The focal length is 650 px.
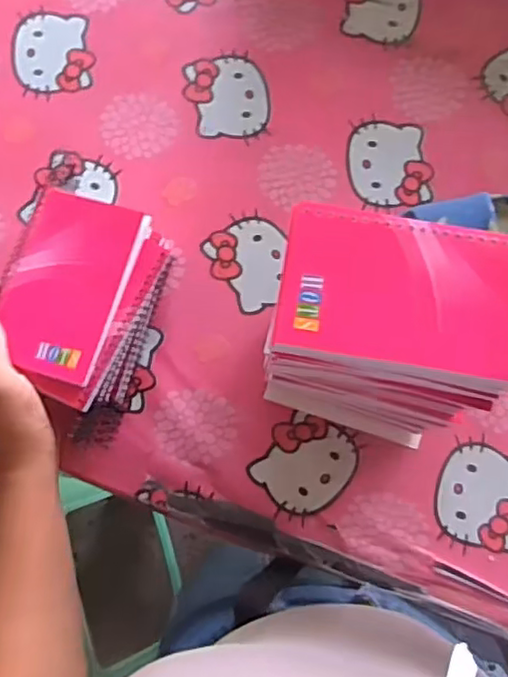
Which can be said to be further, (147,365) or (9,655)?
(147,365)

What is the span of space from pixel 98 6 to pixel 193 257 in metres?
0.259

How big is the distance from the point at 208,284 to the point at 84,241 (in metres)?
0.117

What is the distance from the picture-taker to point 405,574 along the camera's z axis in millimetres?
496

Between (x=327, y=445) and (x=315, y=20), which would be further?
(x=315, y=20)

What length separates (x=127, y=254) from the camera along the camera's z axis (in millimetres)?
479

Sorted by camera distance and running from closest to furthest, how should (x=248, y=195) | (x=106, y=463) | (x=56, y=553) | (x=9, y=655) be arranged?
(x=9, y=655), (x=56, y=553), (x=106, y=463), (x=248, y=195)

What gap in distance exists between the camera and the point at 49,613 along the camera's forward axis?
1.415 feet

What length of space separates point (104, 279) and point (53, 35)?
28.5cm

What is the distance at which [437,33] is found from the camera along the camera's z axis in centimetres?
60.7

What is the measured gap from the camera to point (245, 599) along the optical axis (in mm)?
462

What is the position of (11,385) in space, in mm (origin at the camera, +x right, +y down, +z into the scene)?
(-162, 32, 444)

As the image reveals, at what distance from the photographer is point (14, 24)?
626 millimetres

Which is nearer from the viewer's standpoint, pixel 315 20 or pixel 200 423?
pixel 200 423

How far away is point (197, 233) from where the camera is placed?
571mm

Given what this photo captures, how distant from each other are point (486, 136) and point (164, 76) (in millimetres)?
294

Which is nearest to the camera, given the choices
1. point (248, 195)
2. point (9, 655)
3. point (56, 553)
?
point (9, 655)

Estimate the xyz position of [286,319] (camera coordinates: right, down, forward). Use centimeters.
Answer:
(1.7, -1.0, 34.7)

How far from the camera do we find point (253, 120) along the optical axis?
1.952 feet

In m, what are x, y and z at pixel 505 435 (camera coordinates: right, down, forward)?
(0.206, 0.079, 0.523)

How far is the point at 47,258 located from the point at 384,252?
251 millimetres

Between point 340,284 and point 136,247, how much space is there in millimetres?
190

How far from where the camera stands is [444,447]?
0.520 metres
